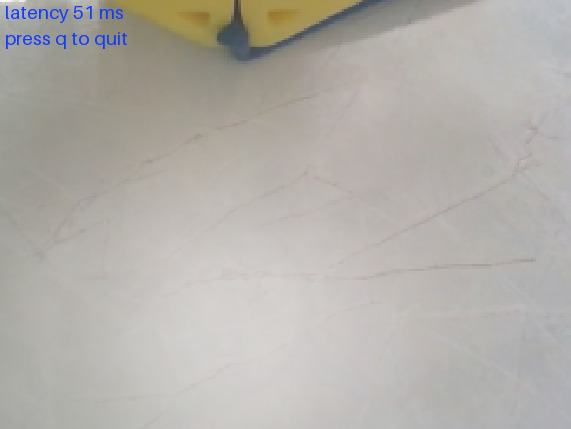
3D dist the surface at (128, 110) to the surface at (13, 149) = 2 centimeters.
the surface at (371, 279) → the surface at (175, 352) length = 3 centimeters.
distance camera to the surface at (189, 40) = 9 centimeters.
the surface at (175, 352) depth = 8 centimeters.
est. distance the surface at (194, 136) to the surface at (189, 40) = 2 centimeters.
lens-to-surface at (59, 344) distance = 7 centimeters.
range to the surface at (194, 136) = 9 centimeters.
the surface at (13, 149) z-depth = 8 centimeters.
